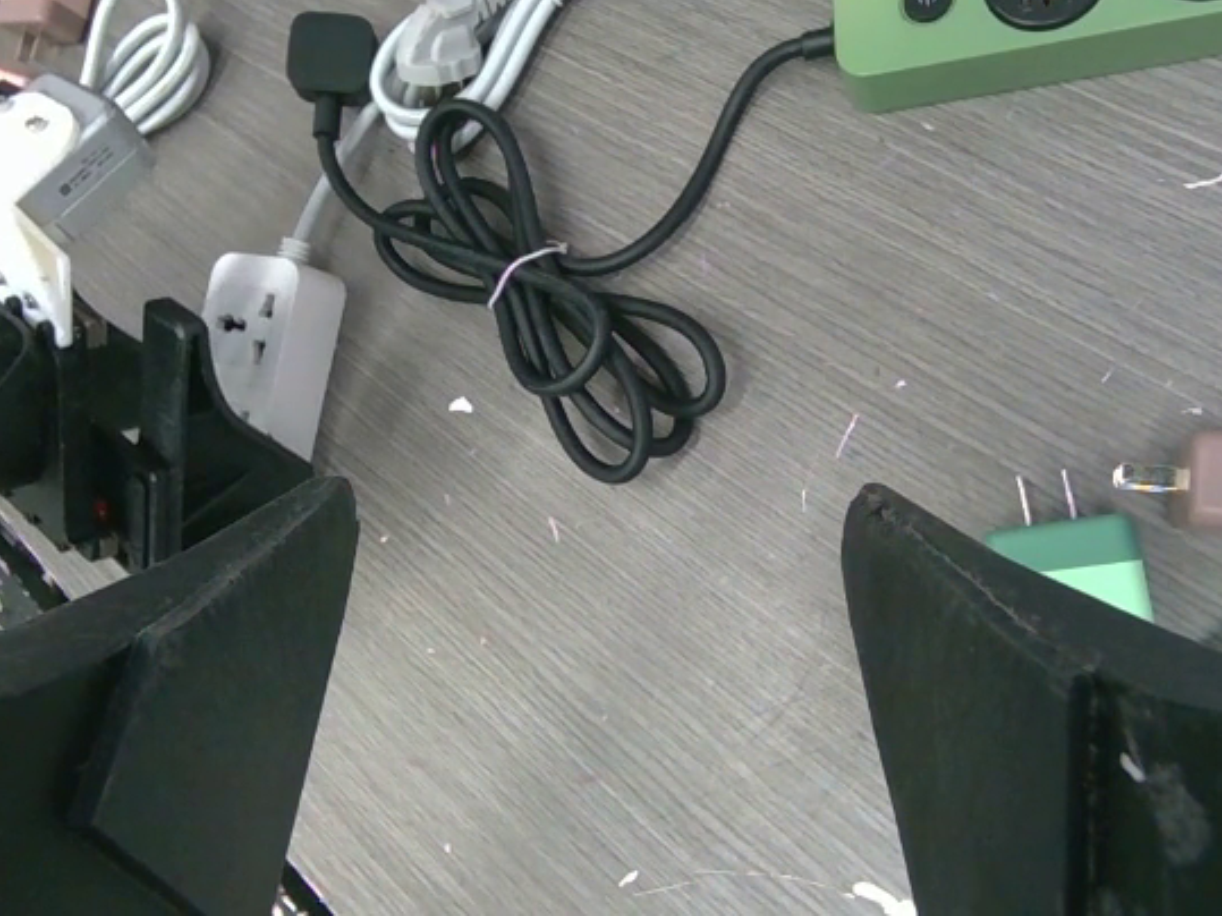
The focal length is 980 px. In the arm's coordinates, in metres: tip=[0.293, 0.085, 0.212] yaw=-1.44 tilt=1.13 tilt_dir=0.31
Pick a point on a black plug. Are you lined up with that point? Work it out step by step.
Black plug: pixel (332, 37)
Spot straight below the gripper: (813, 561)
Error right in the image ≈ -0.183 m
Error up in the image ≈ 0.219 m
Image right, in the arm's axes = (cos(yaw), sin(yaw)) = (cos(-1.44), sin(-1.44)) = (0.130, -0.991)
Image up, in the arm's axes = (-sin(yaw), cos(yaw)) = (0.991, 0.130)
Move = error right × image right + error up × image up = -0.183 × (0.130, -0.991) + 0.219 × (0.991, 0.130) = (0.193, 0.210) m
Target = tip + move = (0.293, 0.085) + (0.193, 0.210) = (0.486, 0.295) m
Length of the move = √(0.193² + 0.210²) = 0.285 m
Lined up (within 0.02 m)? 0.285 ≥ 0.02, so no
